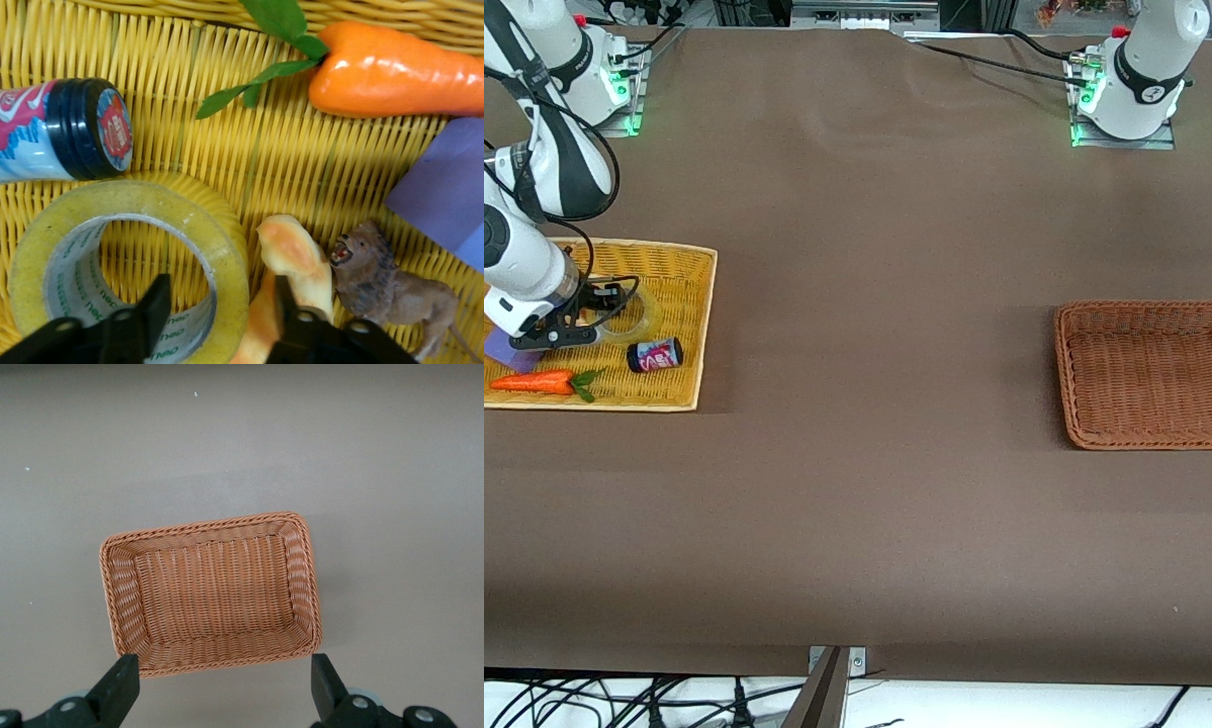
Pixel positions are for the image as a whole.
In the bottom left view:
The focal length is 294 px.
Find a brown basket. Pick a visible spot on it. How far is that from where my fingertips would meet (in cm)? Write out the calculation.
Where the fingertips would meet: pixel (225, 660), depth ≈ 16.4 cm
Brown basket: pixel (211, 525), depth ≈ 47.0 cm
Forward = object depth − fingertip depth = 47.0 − 16.4 = 30.6 cm
Right of the fingertips ≈ -4.1 cm
Down from the fingertips ≈ -10.1 cm
Distance = √(forward² + right² + down²) = √(30.6² + (-4.1)² + (-10.1)²) = 32.5 cm
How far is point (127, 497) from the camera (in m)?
0.53
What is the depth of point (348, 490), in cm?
52.9
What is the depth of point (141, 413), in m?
0.52
